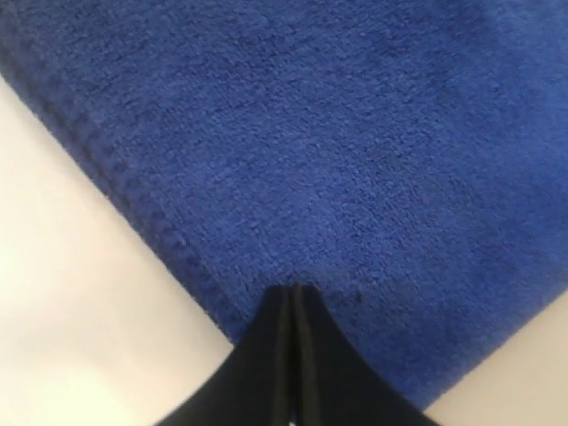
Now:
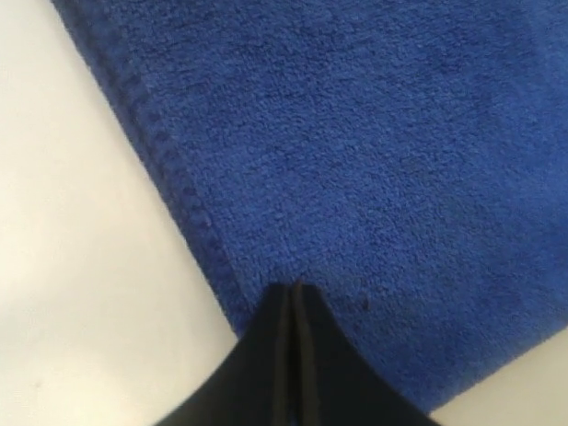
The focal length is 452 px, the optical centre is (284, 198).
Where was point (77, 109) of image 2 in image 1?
[25, 154]
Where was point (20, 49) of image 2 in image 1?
out of view
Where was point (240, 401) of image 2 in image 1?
on the gripper
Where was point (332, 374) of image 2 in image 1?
on the gripper
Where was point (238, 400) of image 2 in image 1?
on the gripper
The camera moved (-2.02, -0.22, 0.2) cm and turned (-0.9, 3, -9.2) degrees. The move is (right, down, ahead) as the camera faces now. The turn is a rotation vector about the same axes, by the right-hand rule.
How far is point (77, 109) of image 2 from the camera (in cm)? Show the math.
Same point in image 1: (25, 154)
Lens distortion: small
Corrected for the turn = (25, 154) rotated by (0.9, -3, 9.2) degrees = (3, 101)
Disparity in x = 3 - 77 = -74 px
Pixels from centre = 3 - 284 = -281 px
Depth = (focal length · move right - pixels from centre · move ahead) / disparity = (452 · (-2.02) - (-281) · 0.2) / (-74) = (-913.04 - (-56.2)) / (-74) = -856.84 / (-74) = 11.6 cm
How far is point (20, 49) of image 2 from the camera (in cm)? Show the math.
Same point in image 1: out of view, so can't triangulate
Depth by eye ≈ 11.2 cm
